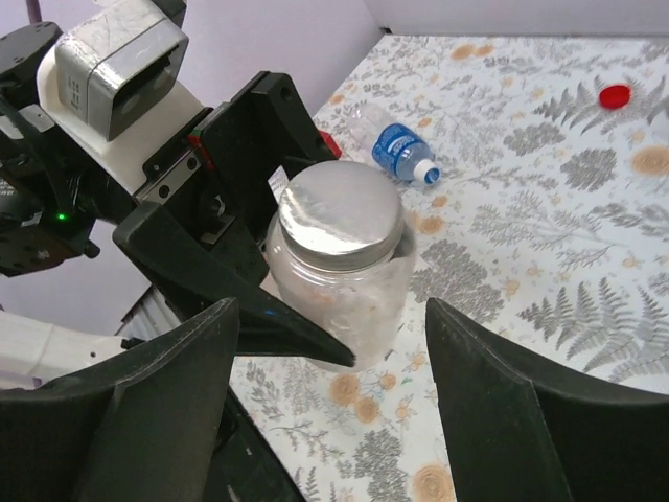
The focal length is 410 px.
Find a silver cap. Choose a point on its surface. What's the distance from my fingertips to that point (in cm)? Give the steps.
Where the fingertips would meet: pixel (331, 308), depth ≈ 14.9 cm
Silver cap: pixel (340, 208), depth ≈ 17.2 cm
Forward = object depth − fingertip depth = 17.2 − 14.9 = 2.3 cm
Right of the fingertips ≈ 0.4 cm
Down from the fingertips ≈ -3.9 cm
Straight-line distance = √(forward² + right² + down²) = √(2.3² + 0.4² + (-3.9)²) = 4.5 cm
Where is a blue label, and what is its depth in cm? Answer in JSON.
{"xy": [395, 138], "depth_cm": 58.3}
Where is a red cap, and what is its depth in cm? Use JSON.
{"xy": [614, 96], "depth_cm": 49.3}
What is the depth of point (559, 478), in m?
0.064
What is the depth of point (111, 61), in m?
0.140
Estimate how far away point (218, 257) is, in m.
0.220
